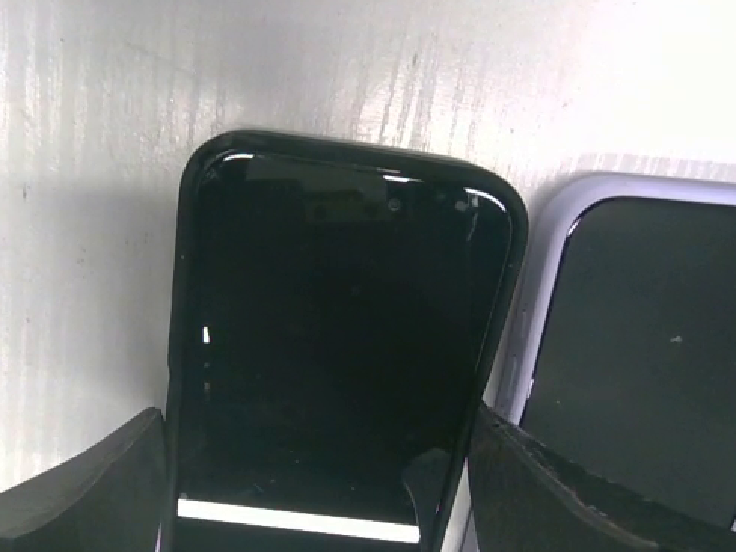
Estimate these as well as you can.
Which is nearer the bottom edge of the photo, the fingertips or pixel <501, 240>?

the fingertips

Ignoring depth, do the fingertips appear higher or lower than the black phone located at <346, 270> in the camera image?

lower

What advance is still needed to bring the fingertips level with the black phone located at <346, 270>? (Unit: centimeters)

1.6 centimeters

